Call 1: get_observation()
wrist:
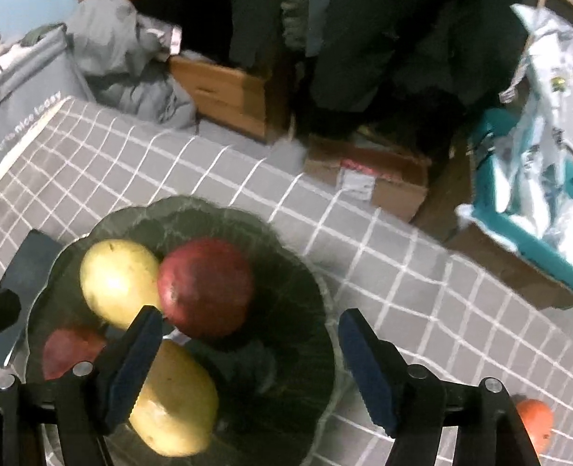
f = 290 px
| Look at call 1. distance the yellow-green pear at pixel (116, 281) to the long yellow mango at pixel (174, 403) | 3.7 in. |
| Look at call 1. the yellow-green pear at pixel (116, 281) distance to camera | 6.9 in. |
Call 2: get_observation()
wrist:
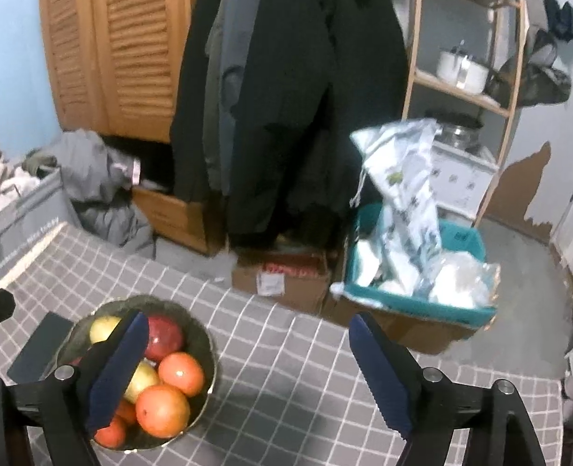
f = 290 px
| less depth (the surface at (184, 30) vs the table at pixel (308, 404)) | The table at pixel (308, 404). |
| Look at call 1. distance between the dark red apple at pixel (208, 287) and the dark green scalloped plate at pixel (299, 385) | 4.0 in. |
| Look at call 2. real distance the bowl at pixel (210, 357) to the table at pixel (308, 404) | 5.7 in. |
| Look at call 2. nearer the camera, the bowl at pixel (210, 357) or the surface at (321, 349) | The bowl at pixel (210, 357). |
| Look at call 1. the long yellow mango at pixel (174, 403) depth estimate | 5.4 in. |
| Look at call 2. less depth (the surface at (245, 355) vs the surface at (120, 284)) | The surface at (245, 355). |
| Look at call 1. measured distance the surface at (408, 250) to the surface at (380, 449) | 6.4 in. |
